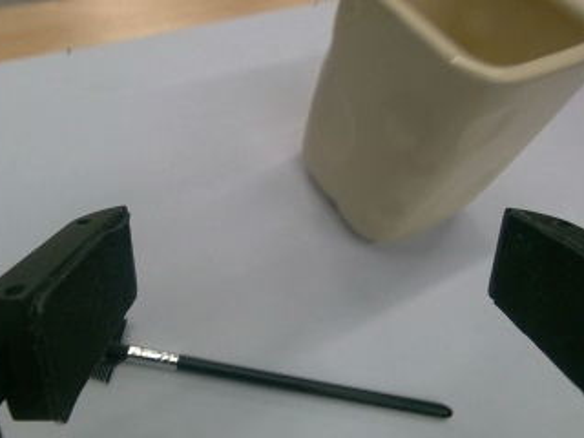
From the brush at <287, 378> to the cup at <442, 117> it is 11.7 cm.
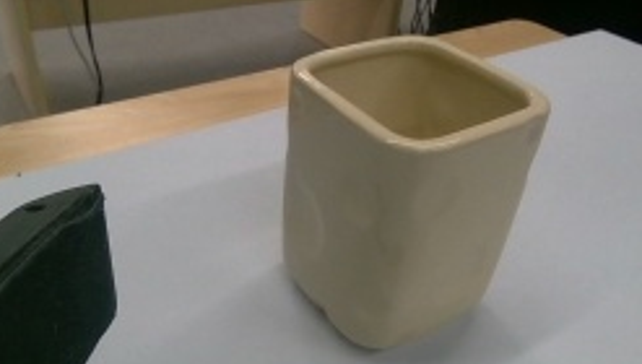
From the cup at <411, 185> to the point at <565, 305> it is 14.4 cm.
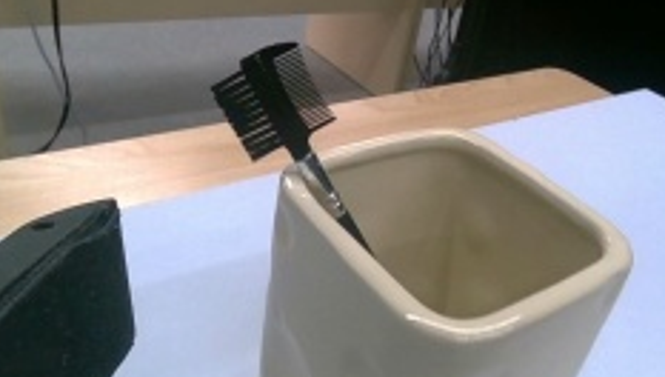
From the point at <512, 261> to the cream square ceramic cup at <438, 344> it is 8.5 cm.
